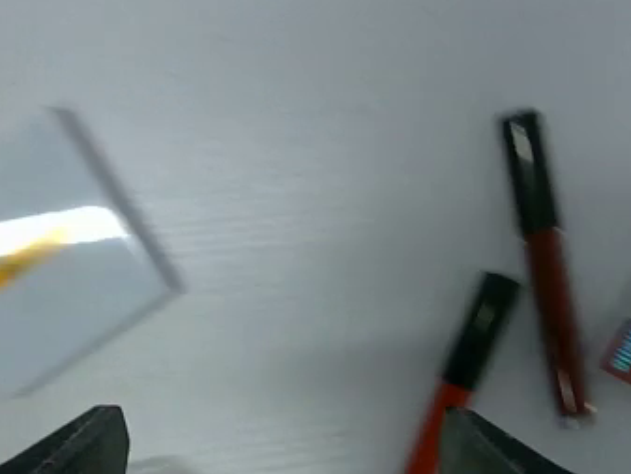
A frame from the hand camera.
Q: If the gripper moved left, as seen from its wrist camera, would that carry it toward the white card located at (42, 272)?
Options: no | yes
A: yes
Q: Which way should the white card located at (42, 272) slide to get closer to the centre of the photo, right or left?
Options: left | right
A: right
